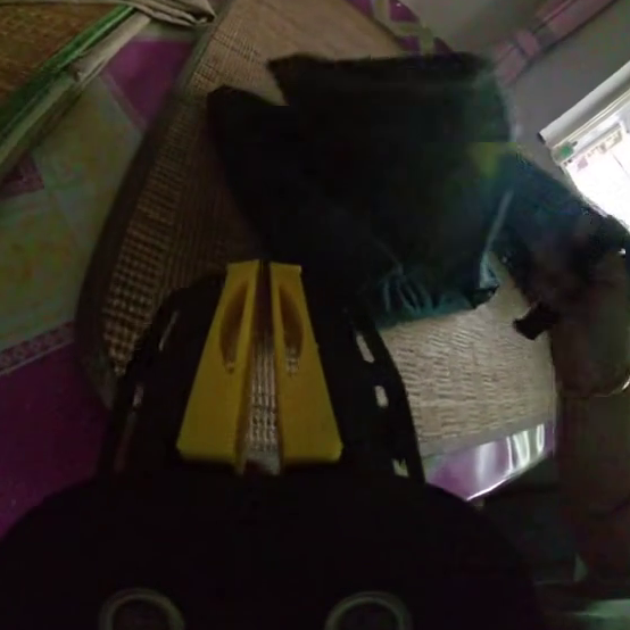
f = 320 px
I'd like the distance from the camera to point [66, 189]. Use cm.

19.7 centimetres

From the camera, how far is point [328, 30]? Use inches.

29.0 inches

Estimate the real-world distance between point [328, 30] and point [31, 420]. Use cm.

112.5 centimetres

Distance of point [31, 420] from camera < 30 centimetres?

yes

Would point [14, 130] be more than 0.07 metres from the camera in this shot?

yes

